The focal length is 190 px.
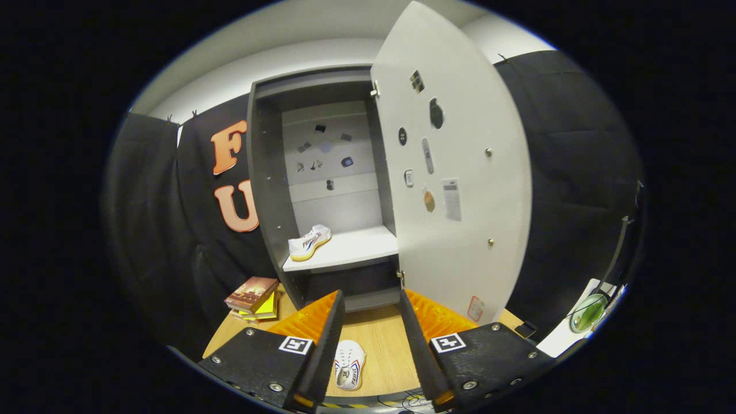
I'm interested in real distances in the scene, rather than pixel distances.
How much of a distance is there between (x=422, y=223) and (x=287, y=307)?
0.712 m

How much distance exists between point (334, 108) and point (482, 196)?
699mm

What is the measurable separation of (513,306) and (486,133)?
115.4 cm

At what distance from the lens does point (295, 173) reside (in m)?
0.676

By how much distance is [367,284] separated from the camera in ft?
2.091

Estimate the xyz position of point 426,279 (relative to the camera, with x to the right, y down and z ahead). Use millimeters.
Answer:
(106, 150, 347)

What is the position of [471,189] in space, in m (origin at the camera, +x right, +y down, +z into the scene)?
(0.106, -0.031, 0.183)

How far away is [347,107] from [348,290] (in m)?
0.796

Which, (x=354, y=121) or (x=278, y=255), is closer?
(x=278, y=255)

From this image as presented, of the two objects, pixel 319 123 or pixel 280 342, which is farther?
pixel 319 123

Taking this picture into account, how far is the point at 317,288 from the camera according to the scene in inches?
24.58

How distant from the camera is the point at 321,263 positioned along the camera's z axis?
461 millimetres

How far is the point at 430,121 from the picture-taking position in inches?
8.65

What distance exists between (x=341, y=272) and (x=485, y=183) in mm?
701

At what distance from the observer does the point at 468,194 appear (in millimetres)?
189

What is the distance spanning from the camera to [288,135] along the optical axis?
623 mm

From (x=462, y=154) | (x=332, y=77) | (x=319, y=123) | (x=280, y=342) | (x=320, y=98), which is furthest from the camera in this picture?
(x=319, y=123)

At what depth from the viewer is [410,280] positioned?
0.438 metres

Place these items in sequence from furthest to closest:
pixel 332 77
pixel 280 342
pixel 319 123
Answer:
pixel 319 123
pixel 332 77
pixel 280 342

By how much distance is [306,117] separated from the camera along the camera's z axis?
0.609 m

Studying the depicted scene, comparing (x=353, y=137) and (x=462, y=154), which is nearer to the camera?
(x=462, y=154)

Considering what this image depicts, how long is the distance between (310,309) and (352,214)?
644 millimetres

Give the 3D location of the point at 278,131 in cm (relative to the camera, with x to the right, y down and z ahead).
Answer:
(-32.9, -32.7, 53.1)
